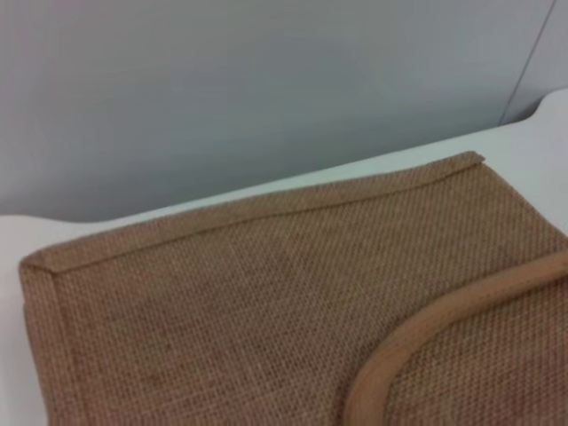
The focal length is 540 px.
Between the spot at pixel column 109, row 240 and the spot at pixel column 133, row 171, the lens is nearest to the spot at pixel column 109, row 240.
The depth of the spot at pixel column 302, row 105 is 13.3 inches.
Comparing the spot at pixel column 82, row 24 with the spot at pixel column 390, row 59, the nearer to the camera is the spot at pixel column 82, row 24.
